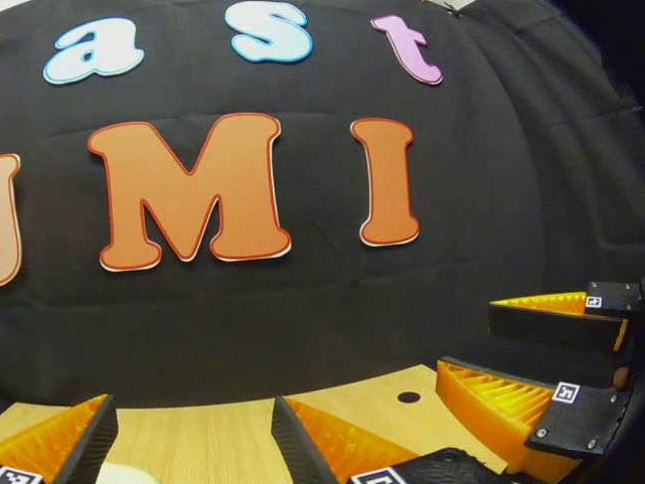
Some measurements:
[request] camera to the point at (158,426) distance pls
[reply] 518 millimetres
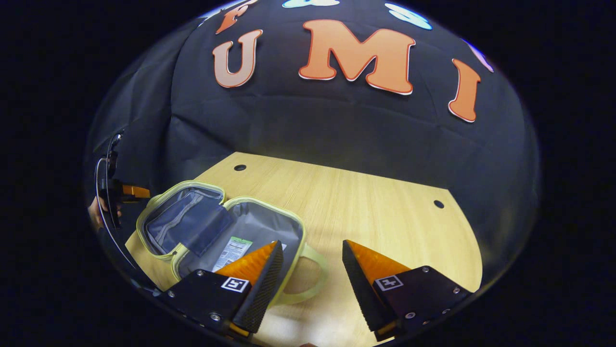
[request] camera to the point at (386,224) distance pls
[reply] 381 millimetres
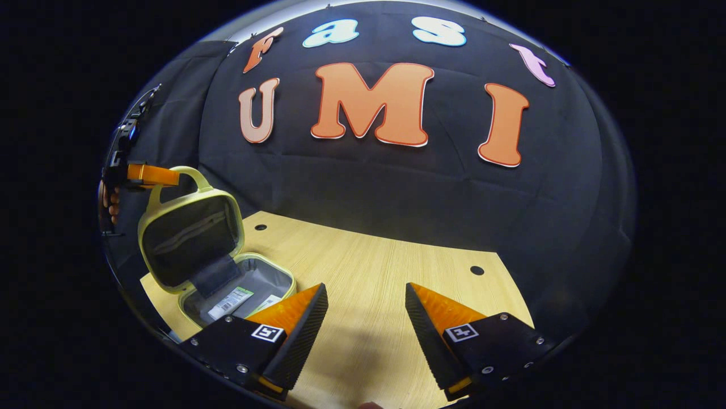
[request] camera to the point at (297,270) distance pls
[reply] 463 millimetres
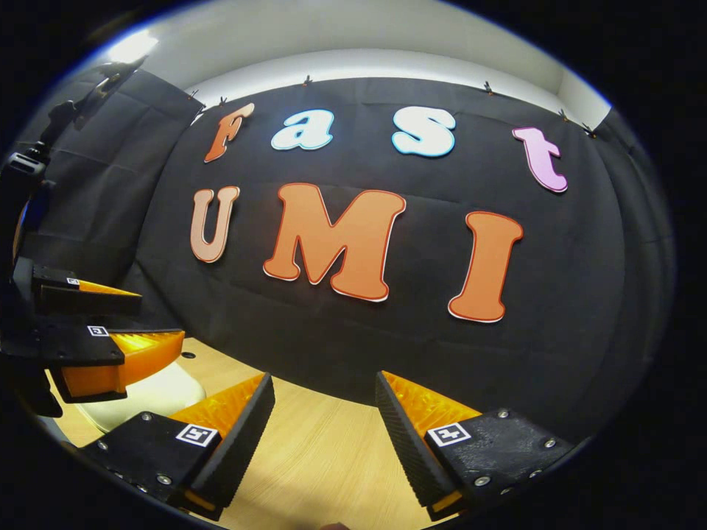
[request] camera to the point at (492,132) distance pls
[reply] 496 millimetres
